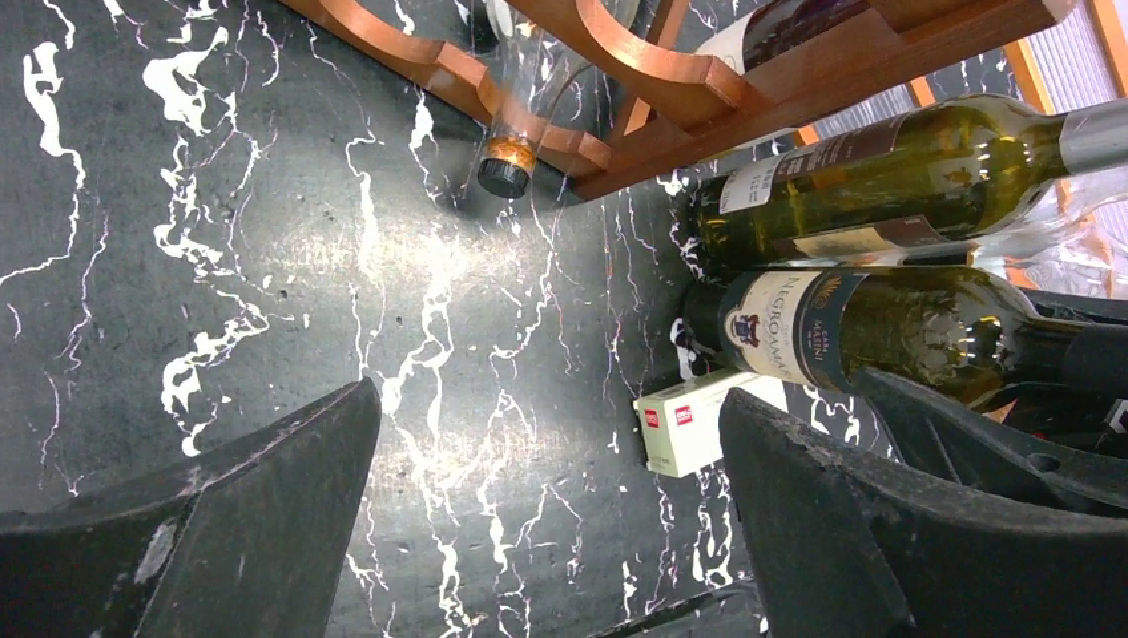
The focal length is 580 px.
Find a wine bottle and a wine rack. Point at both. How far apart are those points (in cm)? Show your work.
Wine bottle: pixel (930, 178), depth ≈ 28.5 cm
Wine rack: pixel (699, 109), depth ≈ 26.8 cm
Difference in the image plane ≈ 12.4 cm
Depth difference = 28.5 - 26.8 = 1.7 cm
Total distance = sqrt(difference in the image plane^2 + depth difference^2) = sqrt(12.4^2 + 1.7^2) = 12.5 cm
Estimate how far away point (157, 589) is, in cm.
6.7
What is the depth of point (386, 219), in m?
0.336
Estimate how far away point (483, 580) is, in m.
0.362
